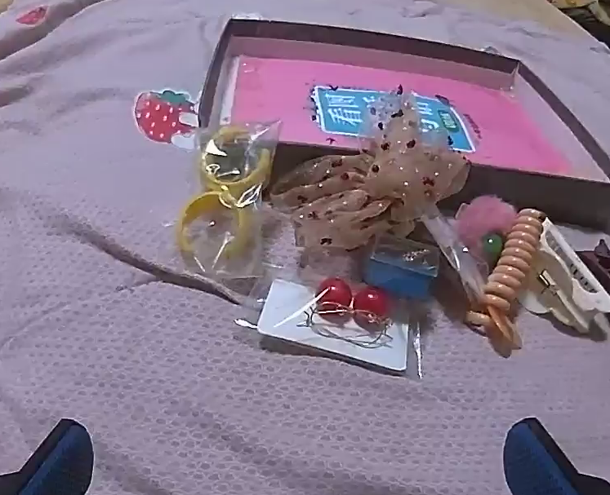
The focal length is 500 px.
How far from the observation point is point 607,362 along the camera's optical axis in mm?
248

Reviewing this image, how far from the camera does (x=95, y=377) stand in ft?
0.658

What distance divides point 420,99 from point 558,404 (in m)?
0.295

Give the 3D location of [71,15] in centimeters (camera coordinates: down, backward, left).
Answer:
(-27.7, -50.0, 26.9)

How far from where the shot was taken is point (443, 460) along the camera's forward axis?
192mm

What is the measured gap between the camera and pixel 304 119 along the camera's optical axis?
1.240ft

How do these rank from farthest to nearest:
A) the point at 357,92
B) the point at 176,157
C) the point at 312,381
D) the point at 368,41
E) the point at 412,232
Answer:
the point at 368,41 > the point at 357,92 > the point at 176,157 > the point at 412,232 > the point at 312,381

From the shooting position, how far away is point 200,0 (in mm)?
556

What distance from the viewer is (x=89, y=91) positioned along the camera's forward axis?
0.363m

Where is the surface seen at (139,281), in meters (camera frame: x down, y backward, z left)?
(0.016, -0.242, 0.083)

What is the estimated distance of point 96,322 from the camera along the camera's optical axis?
0.725ft

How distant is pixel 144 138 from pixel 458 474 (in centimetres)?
28.8

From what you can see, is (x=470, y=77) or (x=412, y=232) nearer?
(x=412, y=232)

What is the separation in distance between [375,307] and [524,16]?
837 millimetres

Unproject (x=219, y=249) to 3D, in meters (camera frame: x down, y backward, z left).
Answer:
(0.001, -0.252, 0.043)

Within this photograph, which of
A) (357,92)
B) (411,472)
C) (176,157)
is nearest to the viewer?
(411,472)

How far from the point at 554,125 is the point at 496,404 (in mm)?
312

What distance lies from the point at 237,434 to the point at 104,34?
16.21 inches

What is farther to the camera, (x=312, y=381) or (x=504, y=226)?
(x=504, y=226)

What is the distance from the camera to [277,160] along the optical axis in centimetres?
28.7

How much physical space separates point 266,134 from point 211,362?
12.3 cm

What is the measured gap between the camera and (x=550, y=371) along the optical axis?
0.238 m

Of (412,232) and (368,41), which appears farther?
(368,41)
